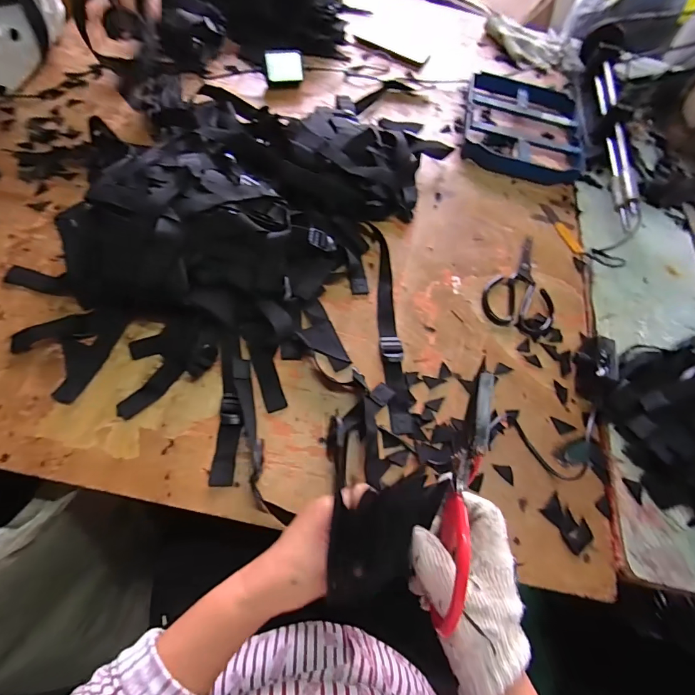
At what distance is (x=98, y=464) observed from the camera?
1.426ft

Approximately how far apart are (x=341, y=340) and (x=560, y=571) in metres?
0.37

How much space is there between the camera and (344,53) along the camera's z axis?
828 millimetres

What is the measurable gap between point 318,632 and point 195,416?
0.838ft

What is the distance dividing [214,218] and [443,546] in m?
0.42

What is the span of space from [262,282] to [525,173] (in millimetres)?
514

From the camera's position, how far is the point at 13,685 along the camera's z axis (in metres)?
0.57

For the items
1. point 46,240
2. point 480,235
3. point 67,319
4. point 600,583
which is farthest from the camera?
point 480,235

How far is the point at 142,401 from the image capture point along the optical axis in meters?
0.47

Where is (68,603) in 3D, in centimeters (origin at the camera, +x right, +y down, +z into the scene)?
(-40.8, 37.5, 59.7)

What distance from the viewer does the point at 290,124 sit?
2.091 feet

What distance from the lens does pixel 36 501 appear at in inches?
18.19

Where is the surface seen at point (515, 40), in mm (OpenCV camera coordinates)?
(368, -671, 891)

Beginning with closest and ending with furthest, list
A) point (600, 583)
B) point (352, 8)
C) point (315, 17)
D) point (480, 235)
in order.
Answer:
1. point (600, 583)
2. point (480, 235)
3. point (315, 17)
4. point (352, 8)

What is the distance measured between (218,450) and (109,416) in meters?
0.13

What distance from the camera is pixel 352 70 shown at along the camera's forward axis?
0.81 m

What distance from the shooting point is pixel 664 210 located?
0.71 metres

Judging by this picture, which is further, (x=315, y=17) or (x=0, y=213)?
(x=315, y=17)

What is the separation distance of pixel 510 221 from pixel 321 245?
1.087 feet

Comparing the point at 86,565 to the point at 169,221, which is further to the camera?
the point at 86,565

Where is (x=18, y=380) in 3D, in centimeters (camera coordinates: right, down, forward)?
(-37.2, 3.8, 46.1)

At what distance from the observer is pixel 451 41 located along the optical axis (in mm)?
894

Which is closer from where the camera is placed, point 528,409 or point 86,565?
point 528,409
